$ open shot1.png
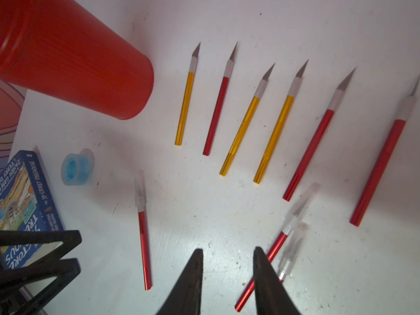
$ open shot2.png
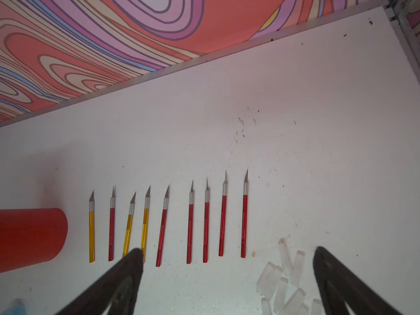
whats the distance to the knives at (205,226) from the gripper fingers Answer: Approx. 0.239 m.
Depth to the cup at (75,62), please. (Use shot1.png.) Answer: Approx. 0.183 m.
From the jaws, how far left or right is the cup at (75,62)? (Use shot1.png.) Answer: Left by 0.161 m.
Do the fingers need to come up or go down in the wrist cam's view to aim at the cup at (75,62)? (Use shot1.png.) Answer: Up.
